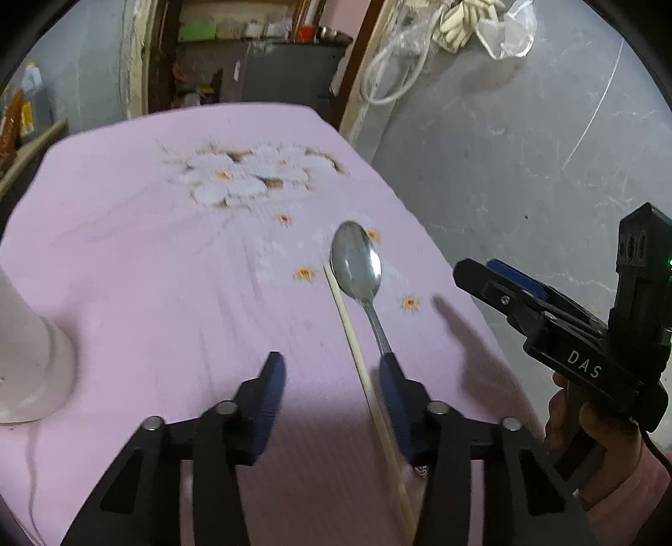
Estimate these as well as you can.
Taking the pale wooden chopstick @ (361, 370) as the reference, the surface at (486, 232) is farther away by 438 millimeters.
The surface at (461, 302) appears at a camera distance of 193 millimeters.
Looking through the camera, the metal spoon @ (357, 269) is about 166 millimeters away.
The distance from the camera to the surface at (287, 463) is 101 millimeters.
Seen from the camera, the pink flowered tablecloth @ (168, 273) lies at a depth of 140 millimeters.
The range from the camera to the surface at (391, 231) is 220 millimeters.
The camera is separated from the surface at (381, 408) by 127 millimeters.
